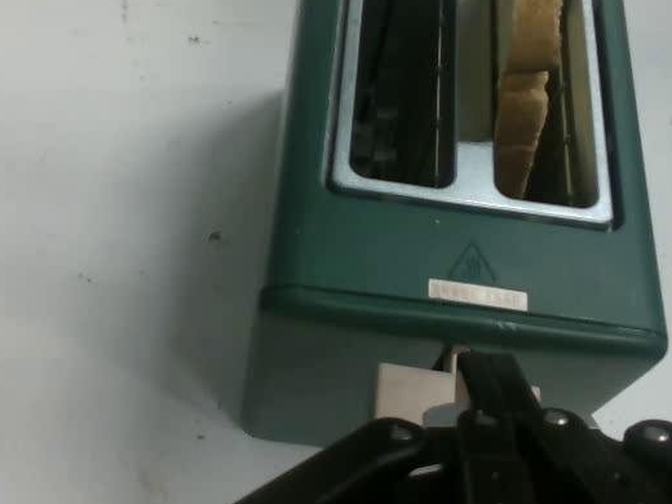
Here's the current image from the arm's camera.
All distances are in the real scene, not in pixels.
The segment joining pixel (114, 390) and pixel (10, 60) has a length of twenty-one centimetres.
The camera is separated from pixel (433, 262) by twenty-four centimetres.
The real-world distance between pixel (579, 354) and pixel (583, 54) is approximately twelve centimetres.
